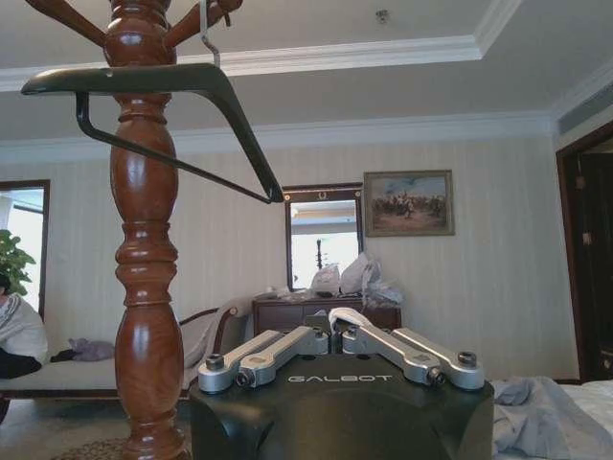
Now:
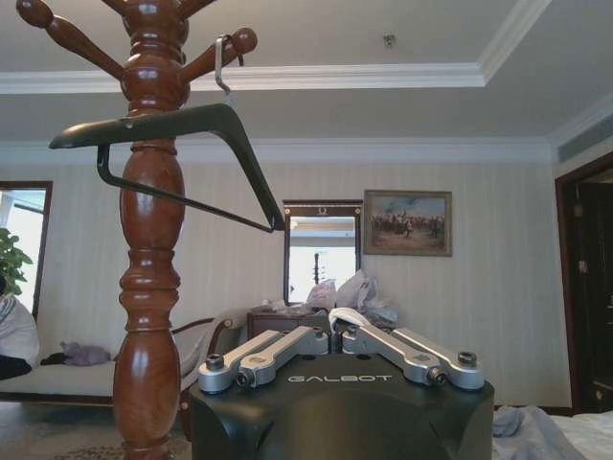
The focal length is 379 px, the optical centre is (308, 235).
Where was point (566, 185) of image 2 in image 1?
[567, 157]
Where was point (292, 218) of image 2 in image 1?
[293, 204]
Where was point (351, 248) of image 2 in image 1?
[353, 233]
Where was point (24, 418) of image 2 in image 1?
[38, 414]
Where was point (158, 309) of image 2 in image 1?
[156, 281]
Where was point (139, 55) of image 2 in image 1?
[120, 19]
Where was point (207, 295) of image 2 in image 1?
[211, 286]
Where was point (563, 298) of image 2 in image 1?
[568, 271]
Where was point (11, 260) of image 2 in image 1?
[15, 261]
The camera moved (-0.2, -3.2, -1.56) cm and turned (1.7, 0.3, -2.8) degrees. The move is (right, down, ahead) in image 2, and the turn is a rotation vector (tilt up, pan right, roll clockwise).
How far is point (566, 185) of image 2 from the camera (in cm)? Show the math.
Match in image 1: (567, 157)
Lens distortion: small
Without the rotation = (567, 157) rotated by (-1.7, -0.3, 2.8) degrees = (566, 181)
Parallax in y = 181 - 185 = -4 px, too small to triangulate
Estimated depth ≈ 334.9 cm
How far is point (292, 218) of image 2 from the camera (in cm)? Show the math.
Match in image 1: (293, 204)
Lens distortion: small
Without the rotation = (293, 204) rotated by (-1.7, -0.3, 2.8) degrees = (292, 215)
Parallax in y = 215 - 218 = -3 px, too small to triangulate
Estimated depth ≈ 352.8 cm
